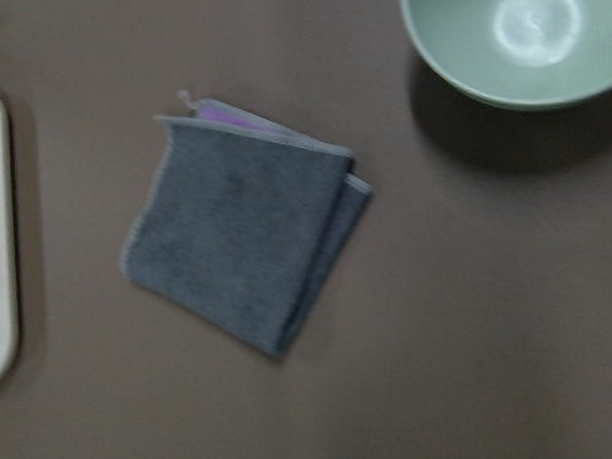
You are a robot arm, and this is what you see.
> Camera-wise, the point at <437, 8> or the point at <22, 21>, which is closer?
the point at <437, 8>
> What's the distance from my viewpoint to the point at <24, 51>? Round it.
18 inches
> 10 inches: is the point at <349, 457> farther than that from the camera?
yes
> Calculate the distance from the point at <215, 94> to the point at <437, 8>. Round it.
6 inches
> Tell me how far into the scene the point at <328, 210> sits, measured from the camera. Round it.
13 inches
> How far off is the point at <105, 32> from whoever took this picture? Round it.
17 inches
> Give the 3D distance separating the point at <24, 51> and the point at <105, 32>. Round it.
3 inches
